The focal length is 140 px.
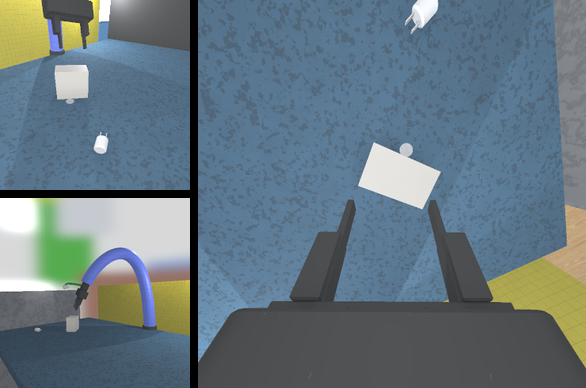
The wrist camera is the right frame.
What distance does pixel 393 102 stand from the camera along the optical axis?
0.240 meters

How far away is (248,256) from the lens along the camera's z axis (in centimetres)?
29.0

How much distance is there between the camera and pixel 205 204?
25.3cm

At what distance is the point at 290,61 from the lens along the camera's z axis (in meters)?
0.210

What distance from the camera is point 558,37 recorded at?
1.152ft

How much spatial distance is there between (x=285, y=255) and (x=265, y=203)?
116 mm

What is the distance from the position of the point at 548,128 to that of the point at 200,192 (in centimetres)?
65.1

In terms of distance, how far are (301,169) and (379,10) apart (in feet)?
0.871

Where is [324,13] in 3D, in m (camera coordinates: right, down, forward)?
(-0.093, -0.252, 0.199)

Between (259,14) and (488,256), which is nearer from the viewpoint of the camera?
(259,14)

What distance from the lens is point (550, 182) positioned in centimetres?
31.8

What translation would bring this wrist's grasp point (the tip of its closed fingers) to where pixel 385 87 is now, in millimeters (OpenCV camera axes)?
(-11, -184, 93)

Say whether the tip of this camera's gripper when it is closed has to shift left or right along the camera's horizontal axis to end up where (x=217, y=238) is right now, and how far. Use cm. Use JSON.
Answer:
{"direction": "left", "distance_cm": 33.2}

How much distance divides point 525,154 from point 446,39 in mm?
258

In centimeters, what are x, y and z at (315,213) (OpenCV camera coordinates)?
(-15.0, 3.9, 28.0)

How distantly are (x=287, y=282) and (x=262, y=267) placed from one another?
0.193 ft

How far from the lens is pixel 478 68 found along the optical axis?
9.41 inches

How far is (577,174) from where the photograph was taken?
1.428ft

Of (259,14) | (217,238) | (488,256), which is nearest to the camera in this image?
(259,14)

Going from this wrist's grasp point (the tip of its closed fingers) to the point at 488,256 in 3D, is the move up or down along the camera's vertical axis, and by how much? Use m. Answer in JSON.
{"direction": "down", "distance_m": 0.146}

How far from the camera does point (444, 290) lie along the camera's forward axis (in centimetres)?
37.8

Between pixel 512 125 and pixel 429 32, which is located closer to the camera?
pixel 429 32

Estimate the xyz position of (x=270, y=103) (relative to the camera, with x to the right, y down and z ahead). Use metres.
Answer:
(-0.188, -0.140, 0.222)

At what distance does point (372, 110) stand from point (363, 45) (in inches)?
3.42

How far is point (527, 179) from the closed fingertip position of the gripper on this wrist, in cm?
34.2

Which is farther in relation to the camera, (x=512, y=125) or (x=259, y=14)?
(x=512, y=125)

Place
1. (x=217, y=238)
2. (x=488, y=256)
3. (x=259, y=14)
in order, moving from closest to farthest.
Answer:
(x=259, y=14) < (x=217, y=238) < (x=488, y=256)
